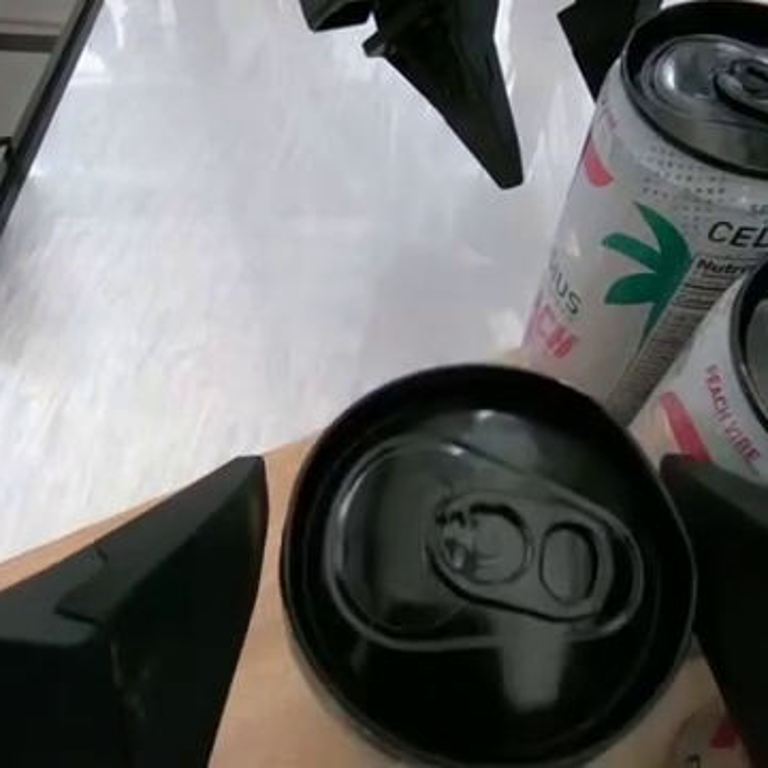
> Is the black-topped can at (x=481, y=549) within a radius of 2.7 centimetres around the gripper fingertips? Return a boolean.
true
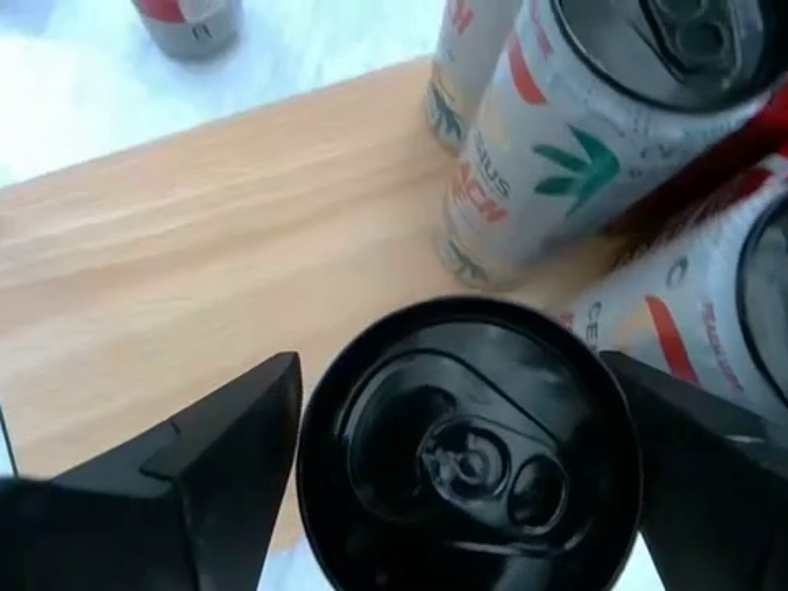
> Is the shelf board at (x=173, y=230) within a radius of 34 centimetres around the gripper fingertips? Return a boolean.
true
